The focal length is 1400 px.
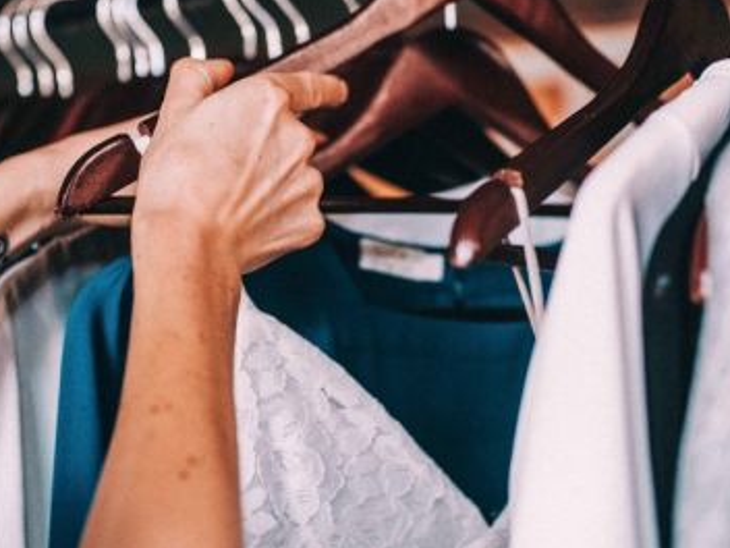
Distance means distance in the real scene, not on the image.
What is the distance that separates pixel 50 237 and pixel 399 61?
25 centimetres

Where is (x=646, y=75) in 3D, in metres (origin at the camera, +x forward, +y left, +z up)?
(0.75, -0.15, 0.11)

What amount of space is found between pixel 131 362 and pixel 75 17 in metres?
0.59

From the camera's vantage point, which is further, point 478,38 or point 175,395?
point 478,38

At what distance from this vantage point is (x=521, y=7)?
0.91 metres

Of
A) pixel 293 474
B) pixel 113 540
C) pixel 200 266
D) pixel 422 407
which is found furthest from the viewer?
pixel 422 407

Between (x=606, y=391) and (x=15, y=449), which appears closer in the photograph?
(x=606, y=391)

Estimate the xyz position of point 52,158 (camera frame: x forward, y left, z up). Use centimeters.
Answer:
(87, 20, 7)

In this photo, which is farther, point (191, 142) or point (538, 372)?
point (191, 142)

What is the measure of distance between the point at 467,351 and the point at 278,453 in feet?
0.59

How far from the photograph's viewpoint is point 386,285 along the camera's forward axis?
98 centimetres

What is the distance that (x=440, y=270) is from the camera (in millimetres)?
969

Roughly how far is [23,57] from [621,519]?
1.36 meters

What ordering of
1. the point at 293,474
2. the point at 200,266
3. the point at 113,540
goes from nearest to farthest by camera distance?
the point at 113,540
the point at 200,266
the point at 293,474

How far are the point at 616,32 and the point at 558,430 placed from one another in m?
1.04

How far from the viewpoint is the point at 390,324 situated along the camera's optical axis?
0.92 m

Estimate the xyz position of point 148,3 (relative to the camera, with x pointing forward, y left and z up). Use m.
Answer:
(1.08, 0.17, 0.21)

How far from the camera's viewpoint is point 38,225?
2.88ft

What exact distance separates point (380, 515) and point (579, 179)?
22 cm

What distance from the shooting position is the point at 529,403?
22.9 inches

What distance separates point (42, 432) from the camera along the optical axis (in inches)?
34.0

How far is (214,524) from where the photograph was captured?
1.81 ft

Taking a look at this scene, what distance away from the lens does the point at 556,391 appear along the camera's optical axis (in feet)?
1.86
